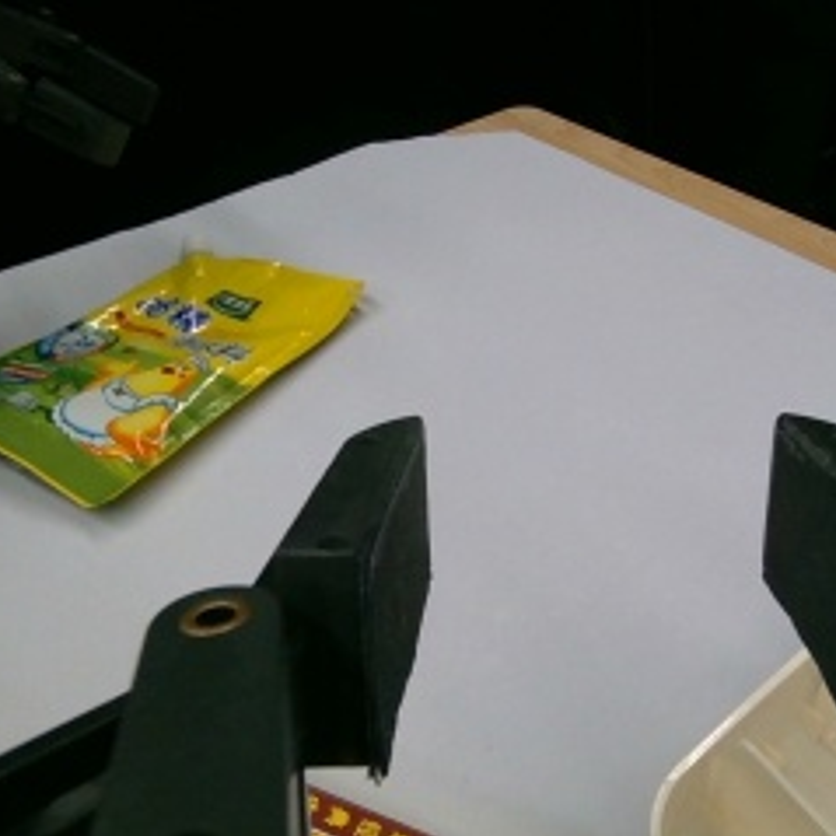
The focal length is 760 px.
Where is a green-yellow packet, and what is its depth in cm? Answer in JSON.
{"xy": [89, 404], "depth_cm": 38.2}
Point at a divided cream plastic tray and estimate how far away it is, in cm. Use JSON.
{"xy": [774, 778], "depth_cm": 20.2}
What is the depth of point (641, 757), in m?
0.265
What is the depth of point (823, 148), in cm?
163.7
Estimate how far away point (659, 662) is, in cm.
29.1
